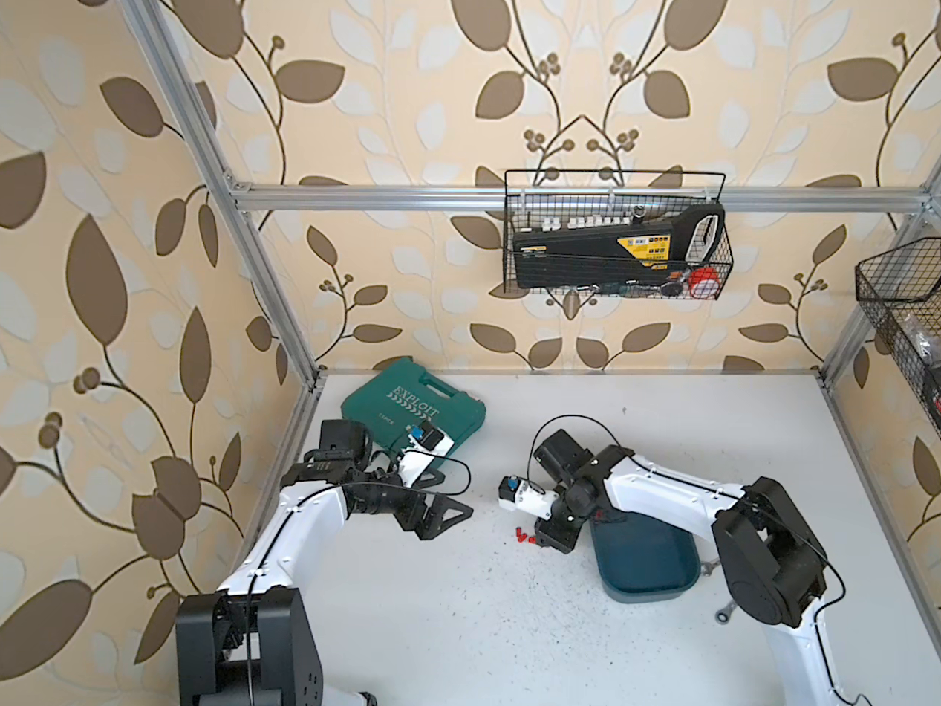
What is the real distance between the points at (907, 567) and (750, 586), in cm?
63.9
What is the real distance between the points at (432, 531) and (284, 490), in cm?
21.6
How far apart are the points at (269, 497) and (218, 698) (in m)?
0.708
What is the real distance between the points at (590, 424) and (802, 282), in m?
0.592
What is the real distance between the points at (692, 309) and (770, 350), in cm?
22.1
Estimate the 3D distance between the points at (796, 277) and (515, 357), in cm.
59.9
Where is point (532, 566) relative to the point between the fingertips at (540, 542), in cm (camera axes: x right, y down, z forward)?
-1.4, 4.0, -0.6
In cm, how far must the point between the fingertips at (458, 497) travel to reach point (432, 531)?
10.2
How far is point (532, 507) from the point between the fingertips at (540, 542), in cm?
11.3
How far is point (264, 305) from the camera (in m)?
1.092
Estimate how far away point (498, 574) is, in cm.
93.6
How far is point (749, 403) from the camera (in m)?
1.179
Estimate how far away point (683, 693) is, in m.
0.817
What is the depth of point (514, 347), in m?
1.215
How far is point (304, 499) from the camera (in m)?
0.577
